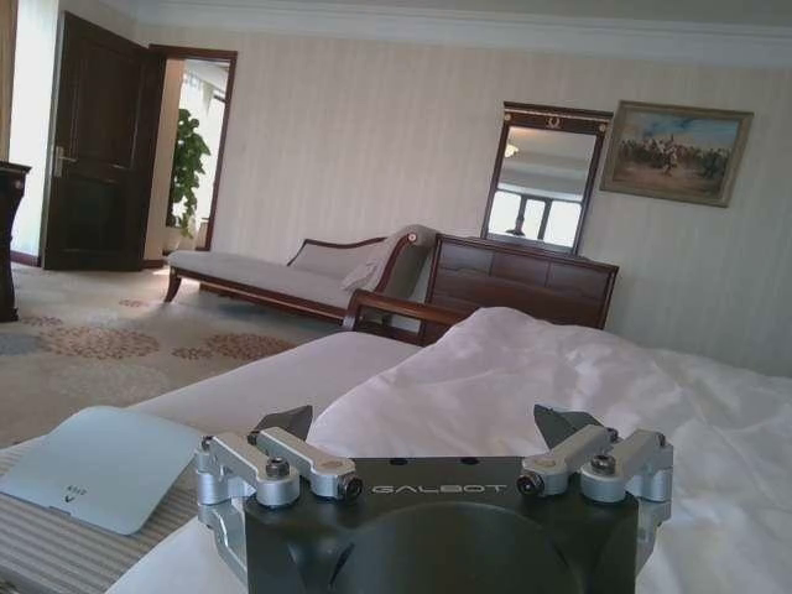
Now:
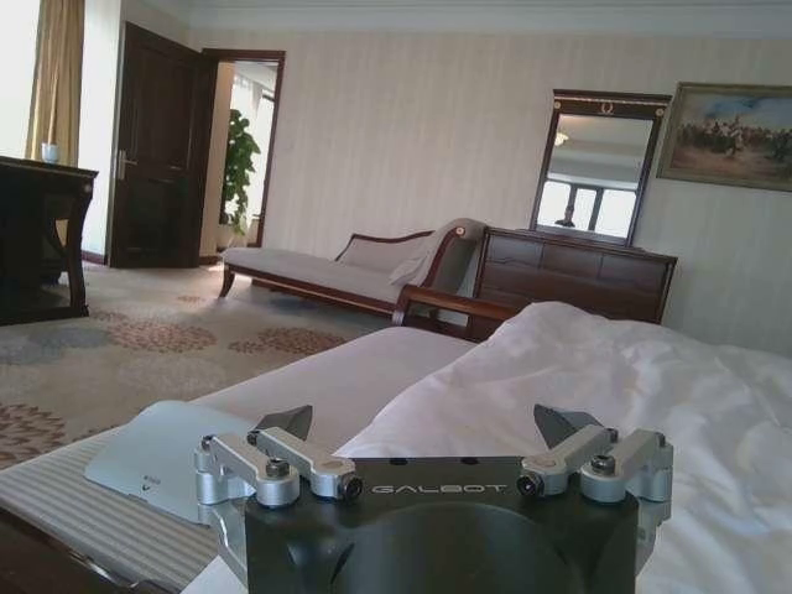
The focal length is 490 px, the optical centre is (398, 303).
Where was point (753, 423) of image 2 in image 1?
[682, 421]
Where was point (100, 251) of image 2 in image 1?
[33, 252]
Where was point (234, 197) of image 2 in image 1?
[182, 199]
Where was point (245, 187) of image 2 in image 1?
[194, 189]
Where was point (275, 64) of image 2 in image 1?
[226, 65]
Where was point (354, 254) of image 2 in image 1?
[306, 259]
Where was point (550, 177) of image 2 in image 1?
[500, 187]
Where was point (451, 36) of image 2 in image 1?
[405, 45]
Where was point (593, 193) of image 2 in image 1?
[542, 204]
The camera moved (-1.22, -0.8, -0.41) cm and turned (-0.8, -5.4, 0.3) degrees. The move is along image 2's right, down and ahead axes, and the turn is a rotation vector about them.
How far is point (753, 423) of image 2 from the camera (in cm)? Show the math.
Match in image 1: (682, 421)
Lens distortion: small
With the camera's turn undone = (682, 421) rotated by (0.8, 5.4, -0.3) degrees = (747, 419)
Disparity in x = 747 - 753 = -6 px, too small to triangulate
Estimated depth ≈ 68.3 cm
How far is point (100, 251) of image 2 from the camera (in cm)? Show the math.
Match in image 1: (33, 252)
Lens distortion: small
With the camera's turn undone = (33, 252) rotated by (0.8, 5.4, -0.3) degrees = (100, 250)
Disparity in y = 250 - 251 = -1 px, too small to triangulate
Estimated depth ≈ 397.4 cm
